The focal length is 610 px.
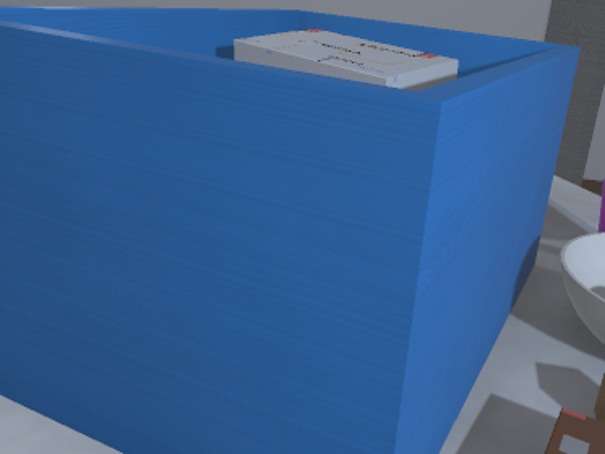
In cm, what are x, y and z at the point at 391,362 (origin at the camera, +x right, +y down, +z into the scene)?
(3.6, 5.4, 24.0)

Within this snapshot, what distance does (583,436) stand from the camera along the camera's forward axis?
322mm

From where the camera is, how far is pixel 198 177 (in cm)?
26.2

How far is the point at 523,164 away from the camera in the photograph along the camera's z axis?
1.250ft

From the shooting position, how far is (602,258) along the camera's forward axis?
0.521 metres

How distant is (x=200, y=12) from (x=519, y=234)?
0.315 metres

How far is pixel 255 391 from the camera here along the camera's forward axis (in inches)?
11.20

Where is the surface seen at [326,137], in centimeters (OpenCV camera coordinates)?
(0.9, -3.3, 22.4)

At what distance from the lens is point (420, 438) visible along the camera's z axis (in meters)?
0.296

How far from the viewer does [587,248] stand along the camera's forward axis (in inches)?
20.23

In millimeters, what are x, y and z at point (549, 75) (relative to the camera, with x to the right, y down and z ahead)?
(166, -103, 391)

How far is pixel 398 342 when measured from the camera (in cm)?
23.6

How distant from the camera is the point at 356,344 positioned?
0.809ft
